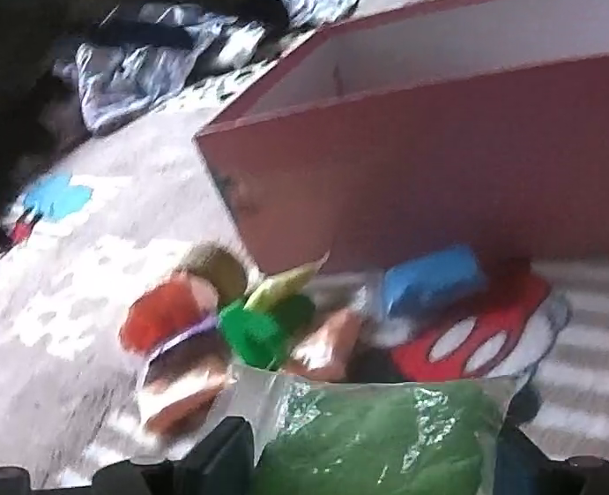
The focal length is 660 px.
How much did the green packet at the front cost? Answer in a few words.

Can't tell from the photo.

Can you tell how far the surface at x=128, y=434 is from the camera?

348 millimetres.

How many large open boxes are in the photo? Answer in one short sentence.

There is one large open box.

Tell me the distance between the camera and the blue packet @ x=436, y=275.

324 millimetres.

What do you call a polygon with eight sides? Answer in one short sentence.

A polygon with eight sides is called an octagon.

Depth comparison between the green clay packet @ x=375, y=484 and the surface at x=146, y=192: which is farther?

The surface at x=146, y=192.

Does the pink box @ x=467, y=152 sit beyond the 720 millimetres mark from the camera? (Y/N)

N.

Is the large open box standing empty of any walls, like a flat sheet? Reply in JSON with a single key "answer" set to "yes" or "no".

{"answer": "no"}

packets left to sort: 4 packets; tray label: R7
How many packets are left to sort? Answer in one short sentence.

There are 4 packets left to sort.

